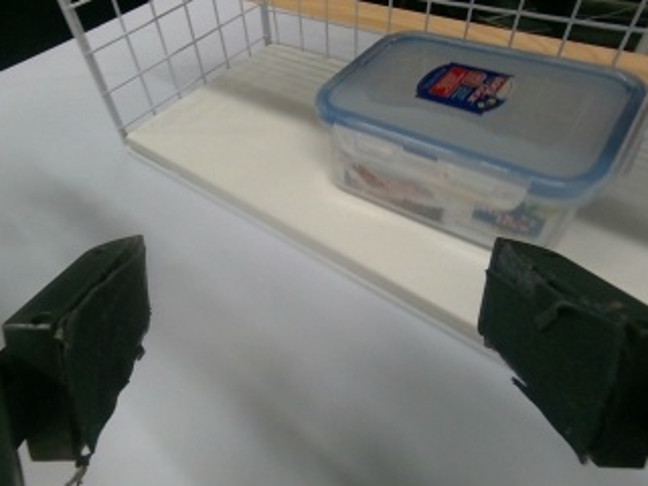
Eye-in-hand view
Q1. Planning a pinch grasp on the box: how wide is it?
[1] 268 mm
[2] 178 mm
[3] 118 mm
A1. [3] 118 mm

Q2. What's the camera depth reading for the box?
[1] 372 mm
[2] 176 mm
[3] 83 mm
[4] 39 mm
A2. [2] 176 mm

